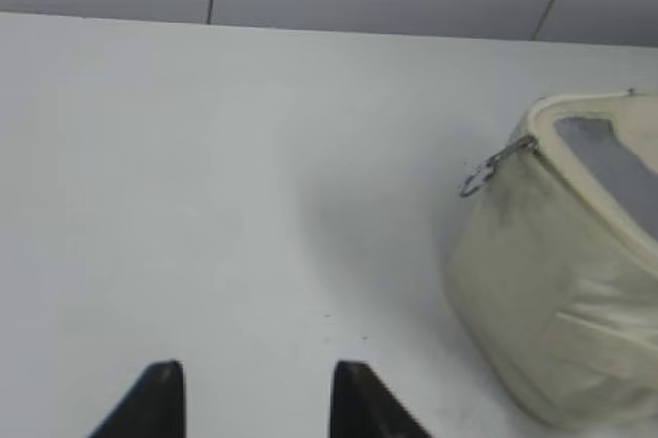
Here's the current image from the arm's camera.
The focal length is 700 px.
The lateral offset of the bag located at 578,289 from the gripper fingertips is 17 centimeters right.
From the lens, the bag located at 578,289 is about 38 centimeters away.
